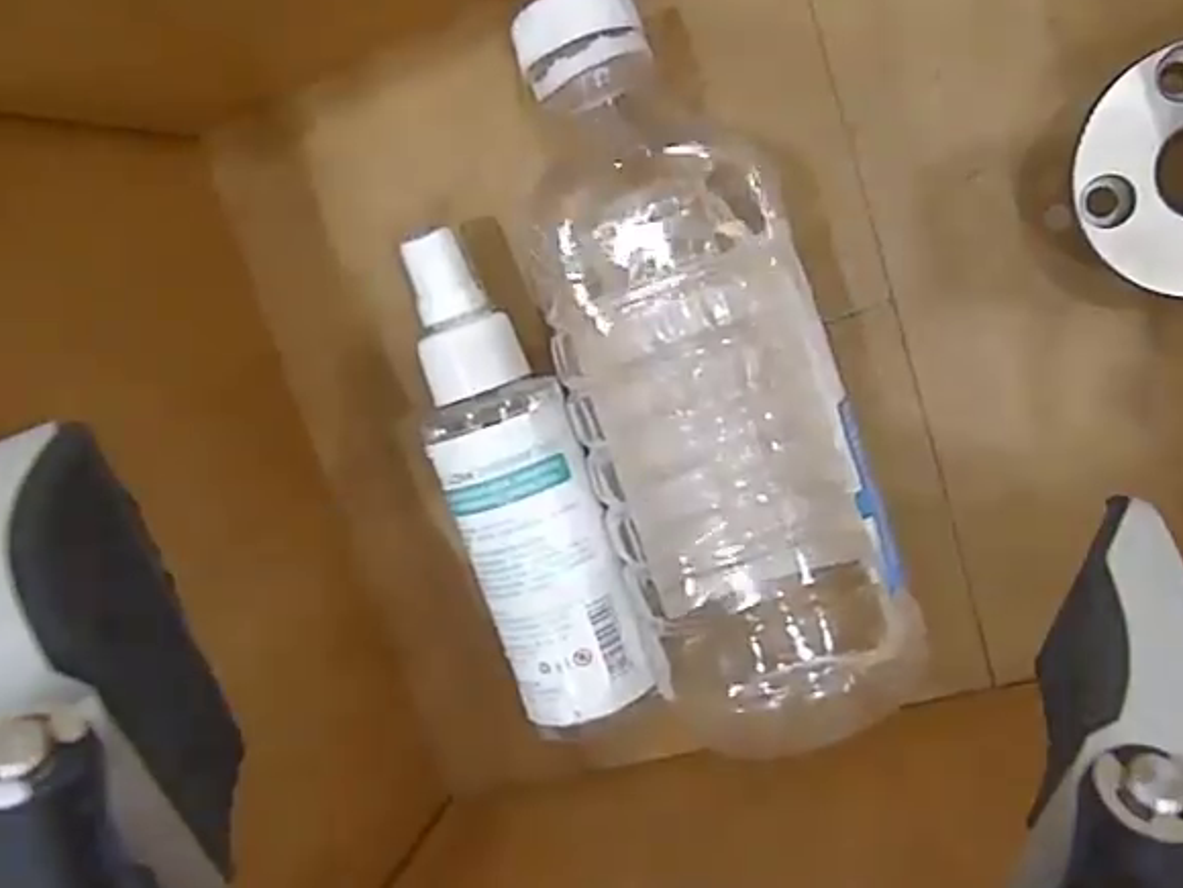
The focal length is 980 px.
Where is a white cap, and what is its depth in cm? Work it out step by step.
Position in the image: (588, 21)
Opposite edges: (517, 57), (636, 4)
Size in the image = √((636 - 517)² + (57 - 4)²) = 130 px
Physical size ≈ 2.9 cm
Depth = focal length · physical size / size in the image = 980 · 2.9 / 130 = 21.9 cm
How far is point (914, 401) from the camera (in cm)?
24.6
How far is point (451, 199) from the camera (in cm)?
27.3
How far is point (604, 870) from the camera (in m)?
0.24
